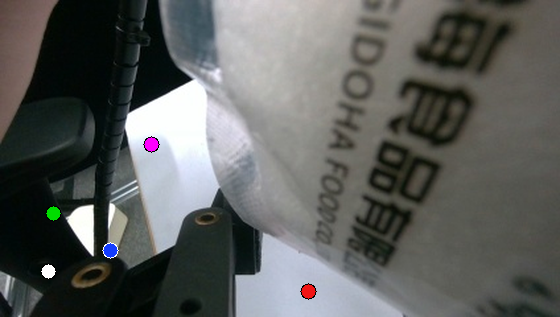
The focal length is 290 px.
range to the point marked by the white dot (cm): 31
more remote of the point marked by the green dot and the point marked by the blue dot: point marked by the blue dot
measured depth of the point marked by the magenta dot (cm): 32
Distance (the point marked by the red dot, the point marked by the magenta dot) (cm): 23
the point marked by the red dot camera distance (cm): 19
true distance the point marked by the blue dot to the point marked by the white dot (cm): 81
